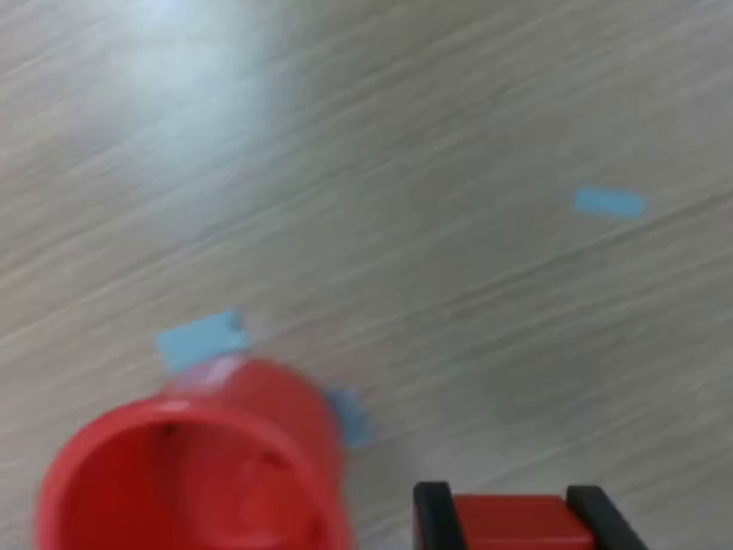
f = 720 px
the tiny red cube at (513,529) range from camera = 14.6 cm
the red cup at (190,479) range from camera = 28.6 cm
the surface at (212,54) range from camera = 25.9 cm
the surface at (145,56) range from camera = 26.1 cm
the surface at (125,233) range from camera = 27.5 cm
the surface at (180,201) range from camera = 27.1 cm
